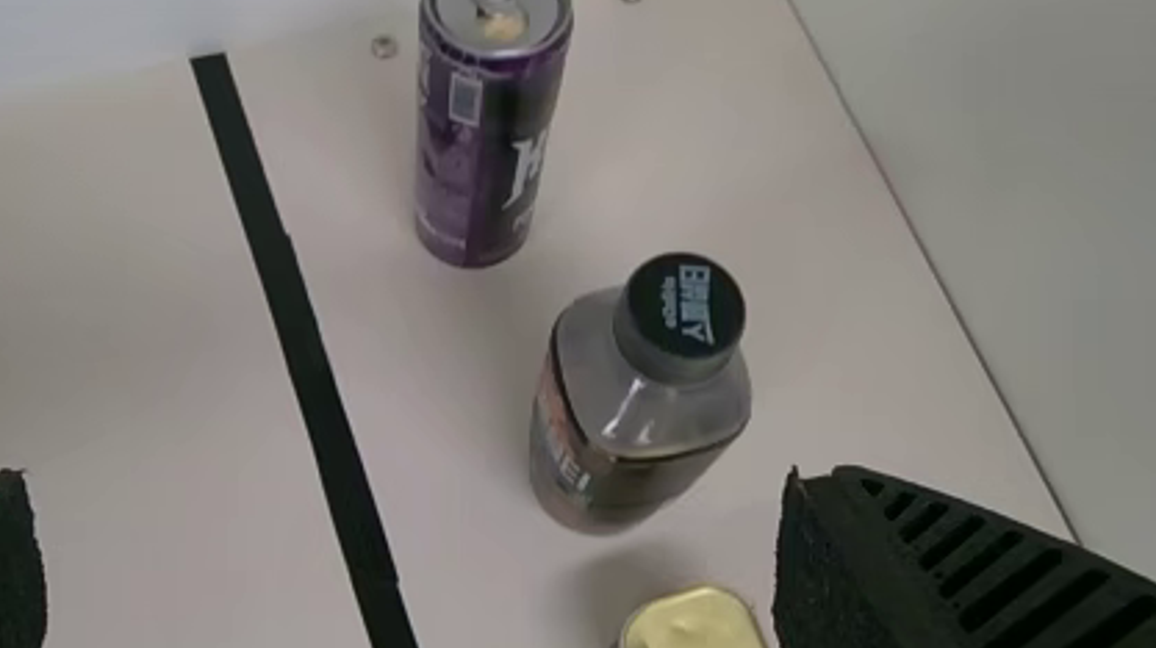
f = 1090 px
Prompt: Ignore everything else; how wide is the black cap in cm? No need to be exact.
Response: approx. 4 centimeters

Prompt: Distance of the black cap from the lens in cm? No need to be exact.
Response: approx. 34 centimeters

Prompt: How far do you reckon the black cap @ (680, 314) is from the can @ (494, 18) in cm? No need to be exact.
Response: approx. 14 centimeters

